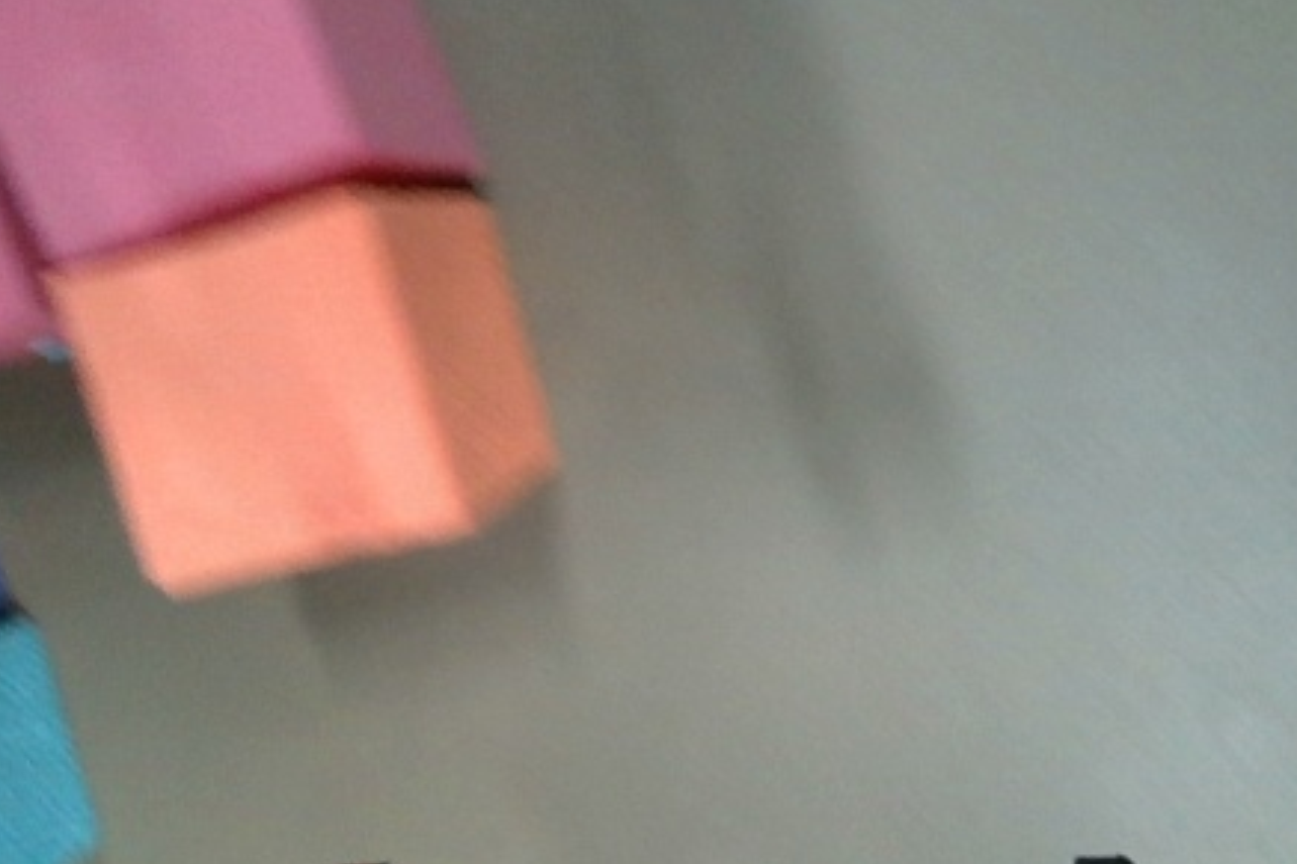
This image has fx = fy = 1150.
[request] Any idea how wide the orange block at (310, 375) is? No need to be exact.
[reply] It's about 83 mm across.
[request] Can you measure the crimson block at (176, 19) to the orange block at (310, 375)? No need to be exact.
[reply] approx 62 mm
